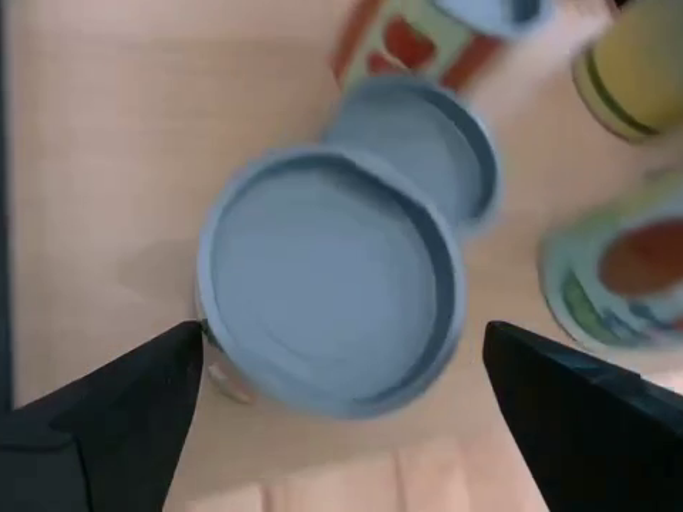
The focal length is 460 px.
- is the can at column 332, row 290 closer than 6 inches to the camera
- yes
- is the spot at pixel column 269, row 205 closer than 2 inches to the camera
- no
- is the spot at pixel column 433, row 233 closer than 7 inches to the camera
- yes
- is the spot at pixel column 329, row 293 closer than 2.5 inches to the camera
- no
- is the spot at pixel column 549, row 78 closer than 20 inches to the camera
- yes
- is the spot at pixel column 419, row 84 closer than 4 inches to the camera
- no
